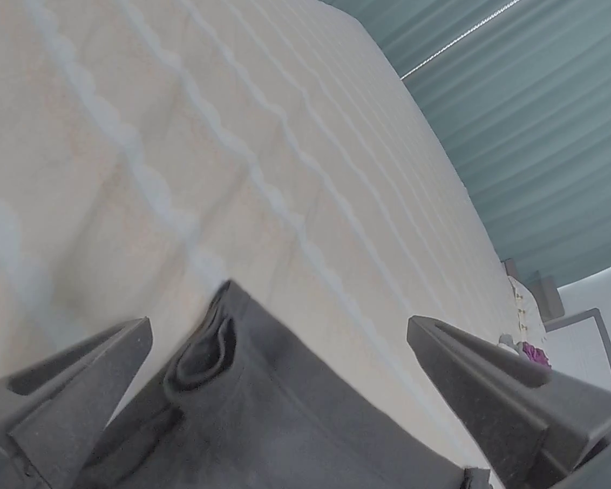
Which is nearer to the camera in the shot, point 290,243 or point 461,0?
point 290,243

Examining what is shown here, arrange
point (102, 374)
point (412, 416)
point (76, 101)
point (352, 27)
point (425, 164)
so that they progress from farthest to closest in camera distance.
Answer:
point (352, 27)
point (425, 164)
point (412, 416)
point (76, 101)
point (102, 374)

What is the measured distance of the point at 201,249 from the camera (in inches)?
5.99

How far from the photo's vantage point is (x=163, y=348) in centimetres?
12.2

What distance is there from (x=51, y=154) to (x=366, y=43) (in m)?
1.077

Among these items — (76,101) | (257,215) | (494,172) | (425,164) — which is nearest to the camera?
(76,101)

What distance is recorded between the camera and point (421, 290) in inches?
14.42

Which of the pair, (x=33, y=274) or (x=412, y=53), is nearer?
(x=33, y=274)

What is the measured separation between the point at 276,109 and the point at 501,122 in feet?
4.954

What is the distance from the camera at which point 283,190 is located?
221 millimetres

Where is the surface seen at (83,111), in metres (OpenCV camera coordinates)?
(-0.122, -0.068, 0.113)

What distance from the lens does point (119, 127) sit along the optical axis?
0.128 metres

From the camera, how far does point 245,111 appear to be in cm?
21.7

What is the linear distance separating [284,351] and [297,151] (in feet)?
0.573

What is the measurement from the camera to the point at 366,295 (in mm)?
262

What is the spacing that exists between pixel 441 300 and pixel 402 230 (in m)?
0.130

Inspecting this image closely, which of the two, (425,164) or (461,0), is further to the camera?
(461,0)

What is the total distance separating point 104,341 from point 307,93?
1.104 ft

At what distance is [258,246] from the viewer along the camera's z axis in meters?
0.185

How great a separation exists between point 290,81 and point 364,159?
0.146m

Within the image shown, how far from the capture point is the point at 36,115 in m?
0.092

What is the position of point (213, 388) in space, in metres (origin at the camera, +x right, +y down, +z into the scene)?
(-0.042, 0.071, 0.127)

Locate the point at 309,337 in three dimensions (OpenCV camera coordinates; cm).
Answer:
(0.3, 6.5, 19.5)
